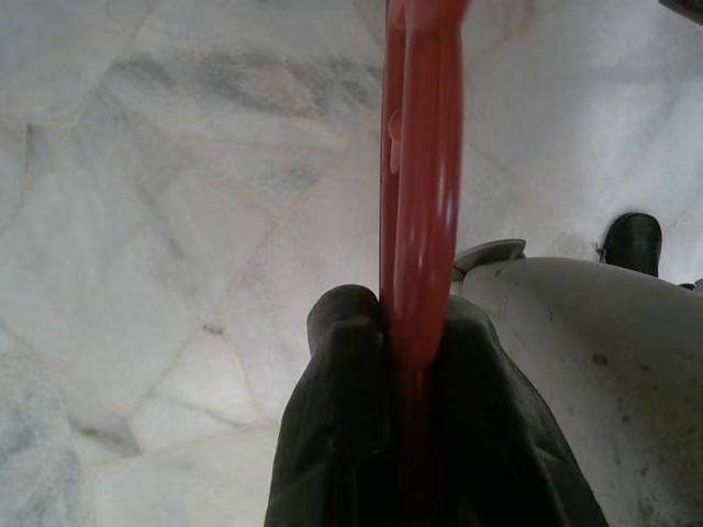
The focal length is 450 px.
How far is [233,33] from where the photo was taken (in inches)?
23.75

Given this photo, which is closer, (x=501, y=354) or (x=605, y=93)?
(x=501, y=354)

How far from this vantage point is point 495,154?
0.603 meters

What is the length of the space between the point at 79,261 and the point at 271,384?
34.6 centimetres

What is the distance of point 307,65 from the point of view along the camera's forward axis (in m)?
0.602

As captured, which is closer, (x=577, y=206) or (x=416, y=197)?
(x=416, y=197)

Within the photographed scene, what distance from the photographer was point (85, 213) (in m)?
0.658

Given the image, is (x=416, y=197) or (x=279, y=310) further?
(x=279, y=310)

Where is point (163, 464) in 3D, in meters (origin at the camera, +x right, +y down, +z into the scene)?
(-0.313, 0.320, 0.704)

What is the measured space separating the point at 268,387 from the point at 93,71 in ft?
1.703

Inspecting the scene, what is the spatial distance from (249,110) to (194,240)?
0.203m

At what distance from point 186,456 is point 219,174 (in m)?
0.442

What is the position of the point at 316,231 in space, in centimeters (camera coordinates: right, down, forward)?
(-6.1, -4.6, 63.8)

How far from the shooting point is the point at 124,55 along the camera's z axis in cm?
61.9

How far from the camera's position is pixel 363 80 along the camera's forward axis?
600mm

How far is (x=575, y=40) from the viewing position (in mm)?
578

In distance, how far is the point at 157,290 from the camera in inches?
26.28
